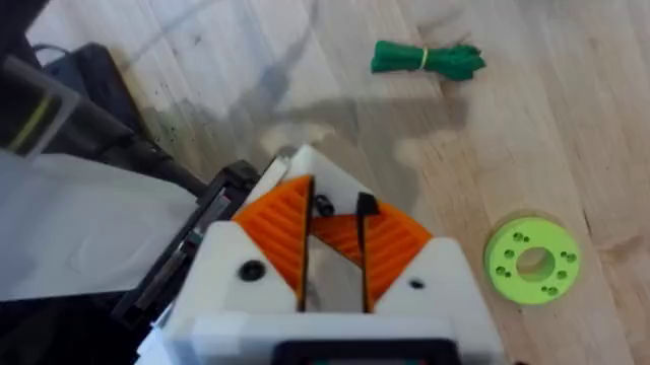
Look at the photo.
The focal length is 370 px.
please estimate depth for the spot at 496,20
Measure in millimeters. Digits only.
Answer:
349
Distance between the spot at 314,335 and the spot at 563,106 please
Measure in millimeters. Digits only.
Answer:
360
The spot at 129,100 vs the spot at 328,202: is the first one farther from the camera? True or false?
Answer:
True
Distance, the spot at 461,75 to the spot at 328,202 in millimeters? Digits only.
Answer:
212
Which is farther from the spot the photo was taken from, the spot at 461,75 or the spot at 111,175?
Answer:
spot at 461,75
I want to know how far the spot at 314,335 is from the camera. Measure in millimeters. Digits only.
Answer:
107
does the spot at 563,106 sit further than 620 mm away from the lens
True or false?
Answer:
False
